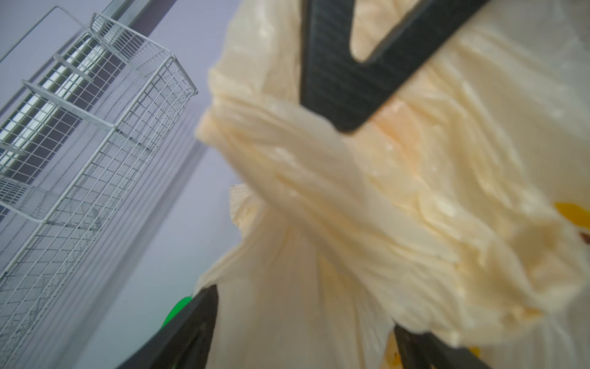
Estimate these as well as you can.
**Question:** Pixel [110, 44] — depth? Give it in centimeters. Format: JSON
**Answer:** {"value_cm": 31.4}

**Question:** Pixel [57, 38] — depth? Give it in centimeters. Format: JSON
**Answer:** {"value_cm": 29.8}

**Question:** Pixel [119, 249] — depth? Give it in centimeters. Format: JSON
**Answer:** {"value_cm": 38.0}

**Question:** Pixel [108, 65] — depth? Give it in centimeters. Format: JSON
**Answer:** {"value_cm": 32.6}

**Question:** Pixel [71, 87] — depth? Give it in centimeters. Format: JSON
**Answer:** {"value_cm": 29.6}

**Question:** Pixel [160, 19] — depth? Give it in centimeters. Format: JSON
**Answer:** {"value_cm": 37.8}

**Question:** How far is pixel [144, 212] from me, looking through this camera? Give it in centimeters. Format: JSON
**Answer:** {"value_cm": 39.9}

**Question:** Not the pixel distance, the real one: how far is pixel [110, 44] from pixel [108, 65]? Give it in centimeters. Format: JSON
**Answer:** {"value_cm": 3.0}

